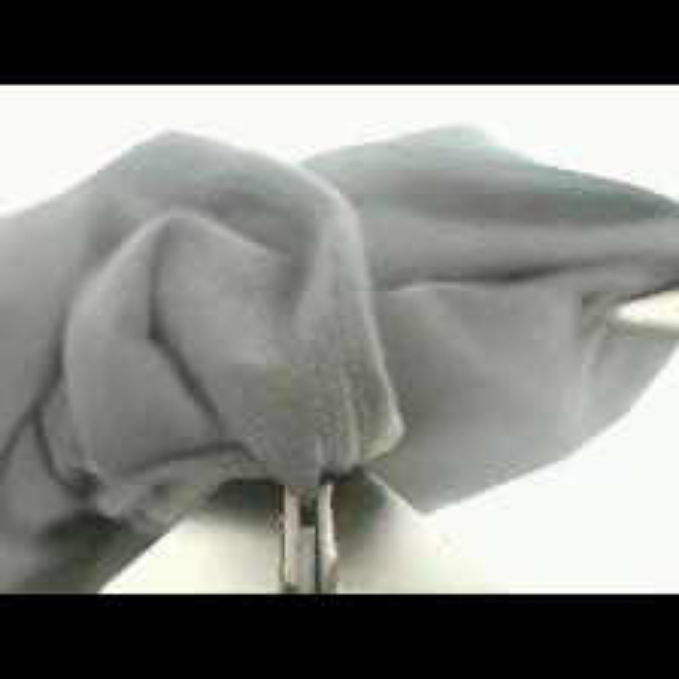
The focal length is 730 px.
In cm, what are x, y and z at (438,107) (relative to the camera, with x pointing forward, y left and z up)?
(46.2, -7.7, 15.5)

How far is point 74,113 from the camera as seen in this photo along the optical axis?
0.327m

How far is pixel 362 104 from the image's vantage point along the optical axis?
1.401 feet

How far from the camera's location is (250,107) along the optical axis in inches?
15.02

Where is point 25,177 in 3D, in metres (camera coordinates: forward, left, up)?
(0.316, 0.126, 0.076)

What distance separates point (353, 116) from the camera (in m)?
0.423

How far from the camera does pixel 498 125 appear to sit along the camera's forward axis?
493 millimetres

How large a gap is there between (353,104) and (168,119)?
0.396ft

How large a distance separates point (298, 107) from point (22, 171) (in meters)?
0.156

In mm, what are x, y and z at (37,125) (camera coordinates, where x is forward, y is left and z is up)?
(318, 122, 99)

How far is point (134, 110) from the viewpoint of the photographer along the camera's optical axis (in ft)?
1.126

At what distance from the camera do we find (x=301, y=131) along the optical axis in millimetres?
402

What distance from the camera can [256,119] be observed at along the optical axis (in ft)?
1.260

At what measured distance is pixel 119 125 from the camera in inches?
13.34
